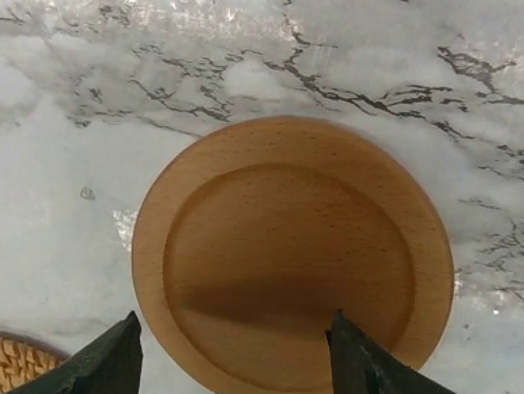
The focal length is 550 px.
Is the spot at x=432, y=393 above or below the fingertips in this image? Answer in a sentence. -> In the image, the spot at x=432, y=393 is below the fingertips.
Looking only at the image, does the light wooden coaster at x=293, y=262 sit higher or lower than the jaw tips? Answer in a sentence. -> In the image, the light wooden coaster at x=293, y=262 appears higher than the jaw tips.
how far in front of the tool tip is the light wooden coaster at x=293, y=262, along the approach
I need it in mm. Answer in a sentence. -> Along the gripper's pointing direction, the light wooden coaster at x=293, y=262 lies ahead of the fingertips by 16 mm.
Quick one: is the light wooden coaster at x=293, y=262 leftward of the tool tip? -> no
